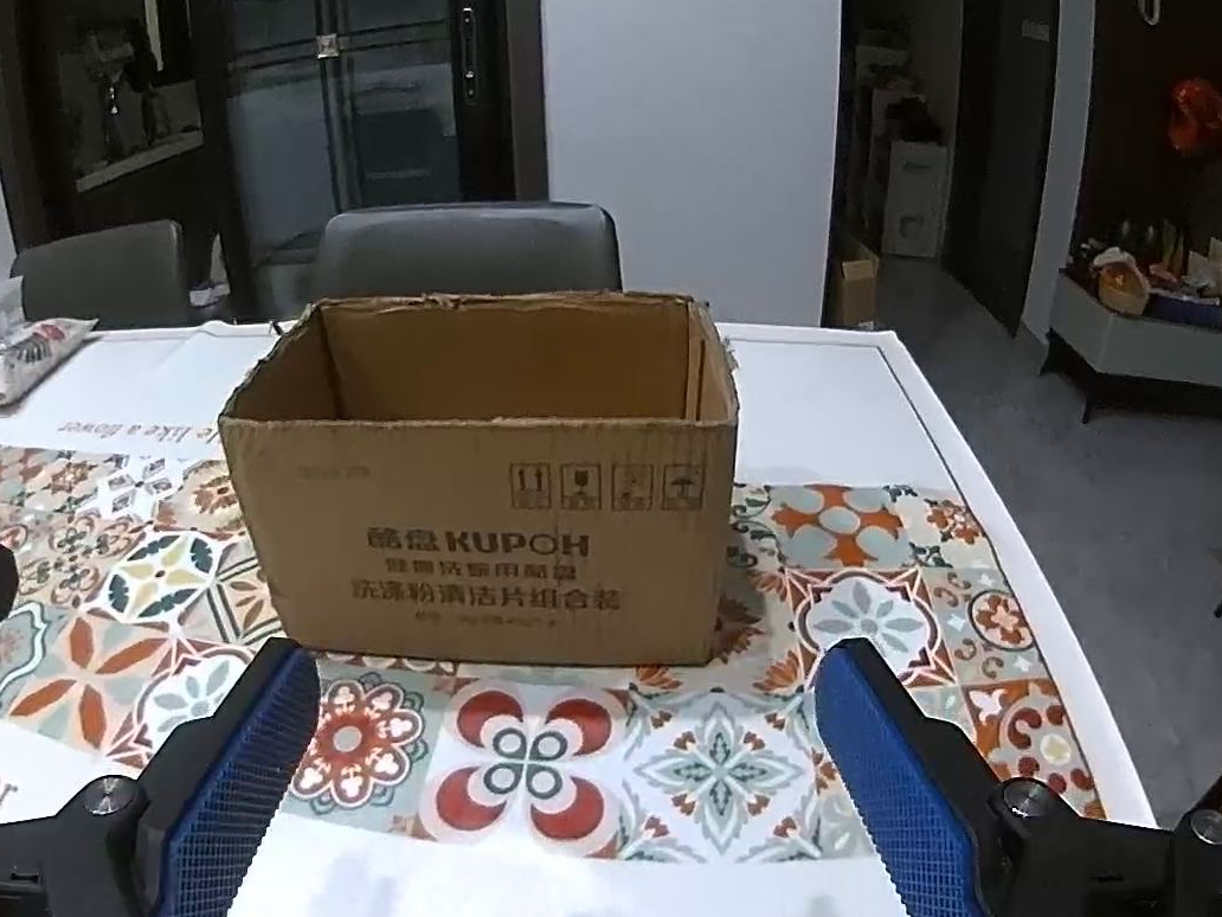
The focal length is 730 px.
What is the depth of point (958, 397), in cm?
210.0
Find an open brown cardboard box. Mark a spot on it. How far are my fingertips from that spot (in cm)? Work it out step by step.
Where the fingertips would meet: at (573, 641), depth ≈ 12.9 cm
Open brown cardboard box: at (487, 526), depth ≈ 32.1 cm
Ahead = object depth − fingertip depth = 32.1 − 12.9 = 19.2 cm
Right of the fingertips ≈ -3.7 cm
Down from the fingertips ≈ 0.2 cm
Distance = √(ahead² + right² + down²) = √(19.2² + (-3.7)² + 0.2²) = 19.6 cm
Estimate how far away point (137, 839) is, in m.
0.067
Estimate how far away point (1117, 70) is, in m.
1.657
